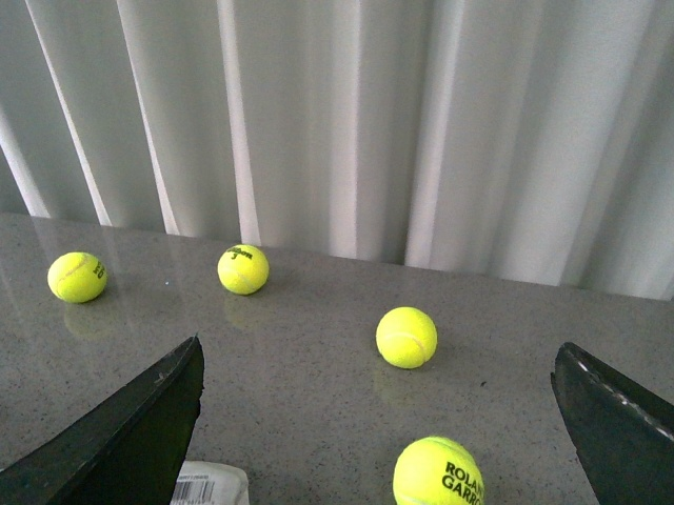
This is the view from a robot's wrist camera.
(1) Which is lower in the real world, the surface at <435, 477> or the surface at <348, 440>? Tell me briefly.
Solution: It's the surface at <348, 440>.
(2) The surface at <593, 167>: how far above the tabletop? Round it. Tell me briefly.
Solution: Its height is 7 in.
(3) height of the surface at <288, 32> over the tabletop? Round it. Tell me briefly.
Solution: It's 13 in up.
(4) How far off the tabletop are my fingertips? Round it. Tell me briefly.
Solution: The drop is 11 in.
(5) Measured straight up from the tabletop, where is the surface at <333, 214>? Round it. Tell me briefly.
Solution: It's 3 in up.
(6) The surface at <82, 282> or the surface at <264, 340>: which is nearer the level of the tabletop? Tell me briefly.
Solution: The surface at <264, 340> is lower.
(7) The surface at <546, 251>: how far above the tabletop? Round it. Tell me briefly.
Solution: It's 2 in up.
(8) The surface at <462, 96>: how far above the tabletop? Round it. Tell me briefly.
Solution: Its height is 10 in.
